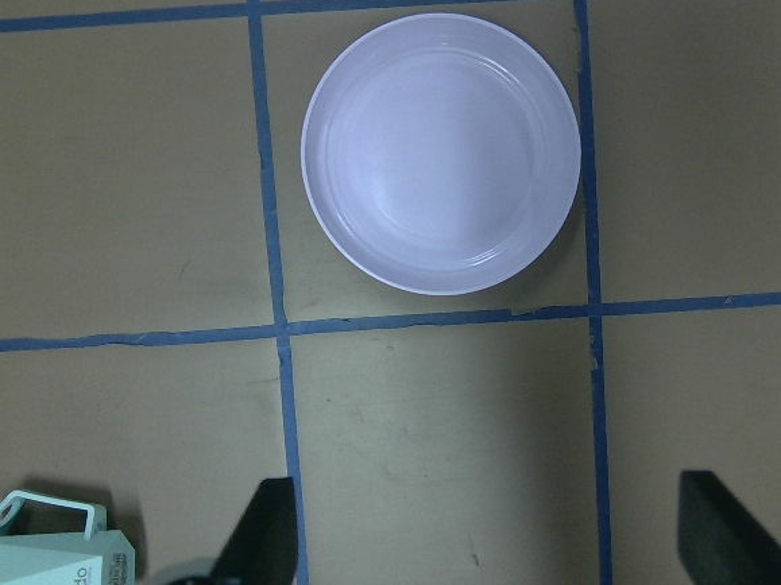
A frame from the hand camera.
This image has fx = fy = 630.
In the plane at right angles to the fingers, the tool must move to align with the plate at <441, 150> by 10 mm to the left and 107 mm up.
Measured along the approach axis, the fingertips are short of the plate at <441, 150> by 323 mm.
